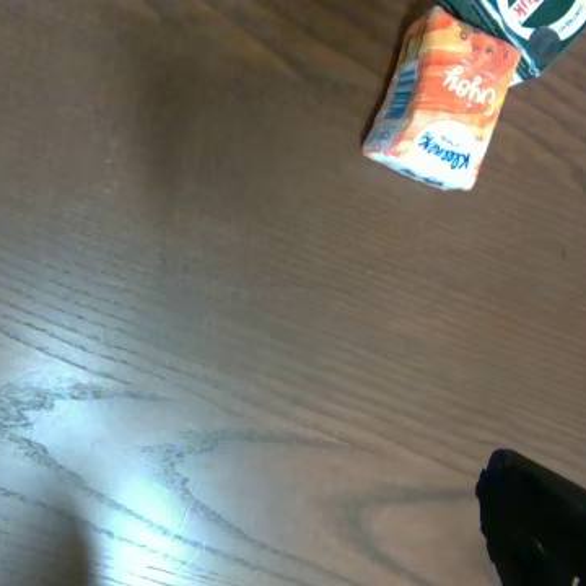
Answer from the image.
Q: State whether the packet @ 430,137 appears left or right of the gripper.
A: My answer: right.
Q: How far away along the pointing direction is the packet @ 430,137 from the gripper fingertips?
A: About 18.8cm.
Q: I'd like to know the vertical offset, gripper frame, from my fingers' line to the packet @ 430,137.
A: Moving 2.9cm up aligns it.
